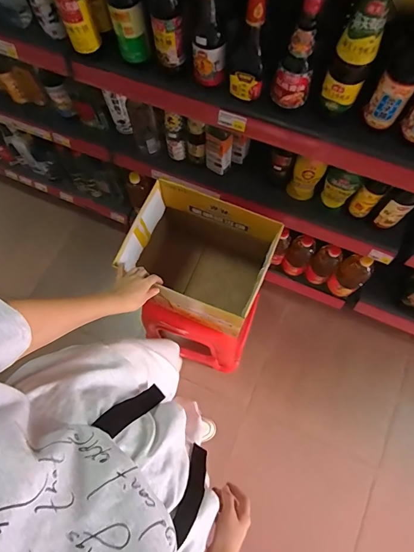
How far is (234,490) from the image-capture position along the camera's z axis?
62.8 cm

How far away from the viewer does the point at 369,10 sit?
520mm

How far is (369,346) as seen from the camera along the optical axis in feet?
4.272

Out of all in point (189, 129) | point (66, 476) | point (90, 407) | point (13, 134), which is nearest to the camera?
point (66, 476)

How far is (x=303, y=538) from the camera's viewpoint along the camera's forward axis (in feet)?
3.815

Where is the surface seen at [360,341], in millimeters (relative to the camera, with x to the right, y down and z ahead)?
(567, 242, 1316)

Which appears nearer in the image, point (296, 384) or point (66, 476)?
point (66, 476)

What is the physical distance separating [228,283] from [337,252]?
1.271 ft

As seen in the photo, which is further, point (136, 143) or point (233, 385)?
point (233, 385)

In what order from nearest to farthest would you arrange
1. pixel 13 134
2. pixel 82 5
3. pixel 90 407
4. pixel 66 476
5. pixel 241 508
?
pixel 66 476, pixel 90 407, pixel 241 508, pixel 82 5, pixel 13 134

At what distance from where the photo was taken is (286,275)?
4.321ft

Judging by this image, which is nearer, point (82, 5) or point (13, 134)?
point (82, 5)

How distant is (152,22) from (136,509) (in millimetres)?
745

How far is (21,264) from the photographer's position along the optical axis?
172.9cm

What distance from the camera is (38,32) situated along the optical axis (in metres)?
0.802

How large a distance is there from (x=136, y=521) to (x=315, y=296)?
1.102 m

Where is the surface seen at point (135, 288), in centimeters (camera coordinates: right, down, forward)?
(-12.9, 2.3, 64.8)

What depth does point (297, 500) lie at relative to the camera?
1.204m

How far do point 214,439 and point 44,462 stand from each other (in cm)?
109.0

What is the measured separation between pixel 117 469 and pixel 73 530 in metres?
0.063

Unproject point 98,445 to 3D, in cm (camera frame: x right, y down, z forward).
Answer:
(-11.1, 17.4, 36.1)

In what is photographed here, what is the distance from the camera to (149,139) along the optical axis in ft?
3.369

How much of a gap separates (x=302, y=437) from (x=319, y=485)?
6.29 inches
